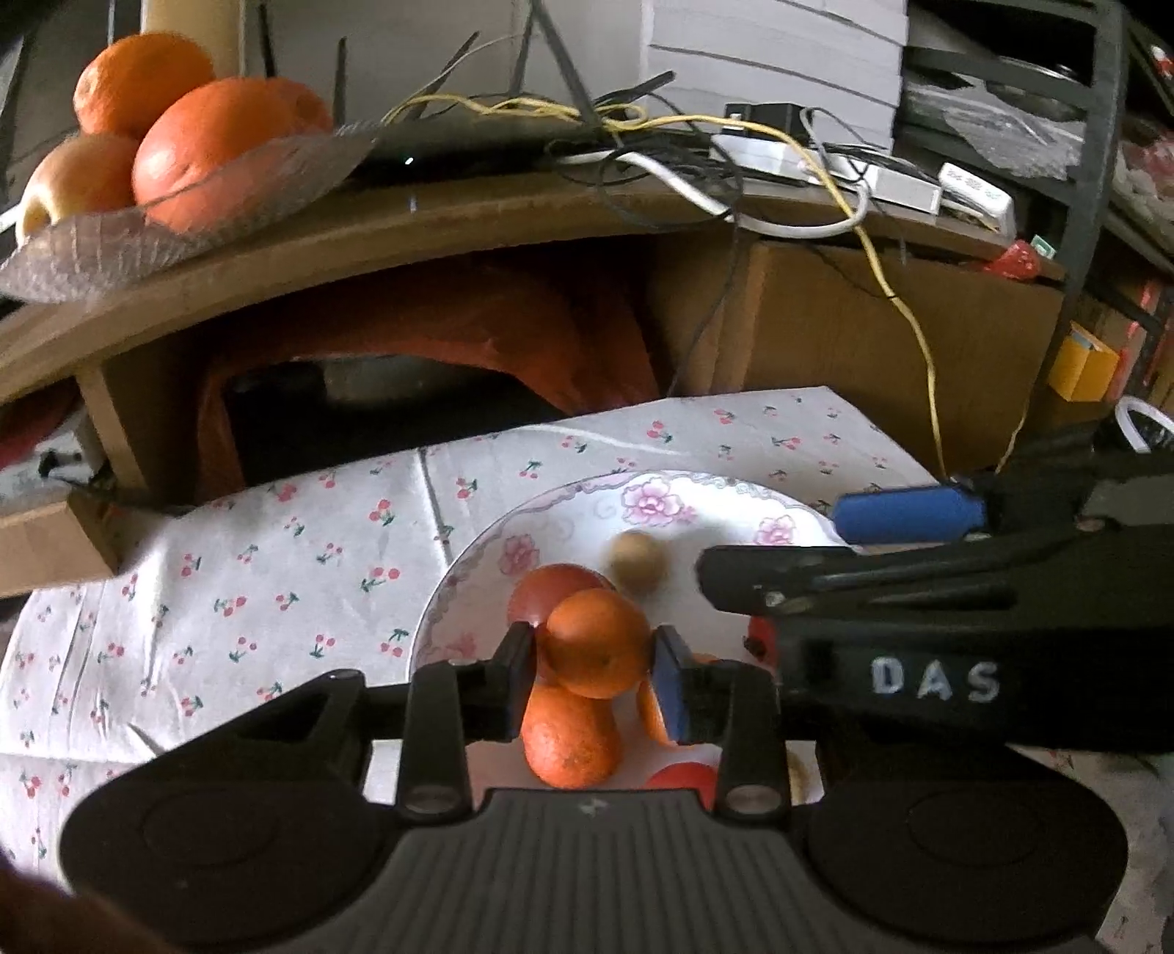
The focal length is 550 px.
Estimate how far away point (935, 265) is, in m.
0.345
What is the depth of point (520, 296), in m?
0.358
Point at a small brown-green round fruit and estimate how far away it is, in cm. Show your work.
Position in the image: (637, 558)
Endpoints: (608, 553), (666, 572)
Apparent size = sqrt((666 - 608)^2 + (572 - 553)^2) = 61 px
Actual size: about 2.5 cm
Depth = focal length * actual size / apparent size = 550 * 2.5 / 61 = 22.5 cm
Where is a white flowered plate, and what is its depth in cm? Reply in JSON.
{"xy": [695, 511], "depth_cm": 23.6}
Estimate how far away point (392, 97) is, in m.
0.428
